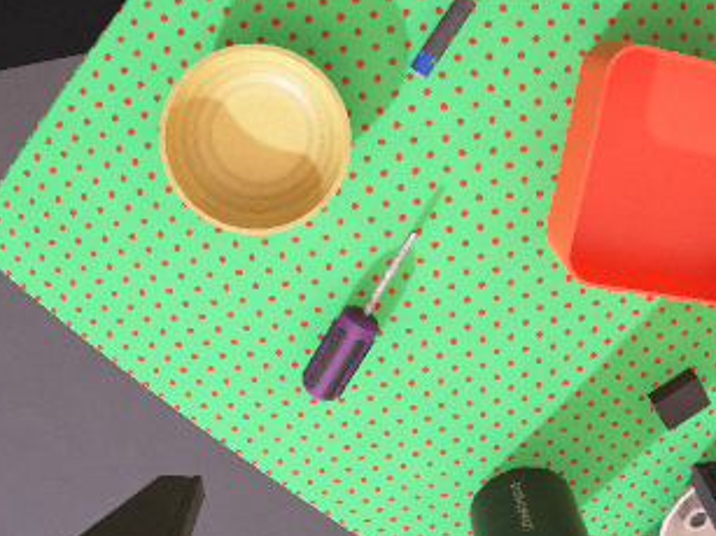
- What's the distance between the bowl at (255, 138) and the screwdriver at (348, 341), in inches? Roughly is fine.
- About 4 inches, straight-line.
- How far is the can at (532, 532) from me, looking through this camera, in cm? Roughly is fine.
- I'd estimate 38 centimetres.
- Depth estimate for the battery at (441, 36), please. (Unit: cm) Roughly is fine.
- The battery at (441, 36) sits about 35 centimetres away.
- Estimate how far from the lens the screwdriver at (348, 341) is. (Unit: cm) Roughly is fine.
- It's about 39 centimetres away.
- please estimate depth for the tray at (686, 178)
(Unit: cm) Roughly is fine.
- Roughly 38 centimetres from the viewpoint.
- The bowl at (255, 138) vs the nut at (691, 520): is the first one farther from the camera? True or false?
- False.
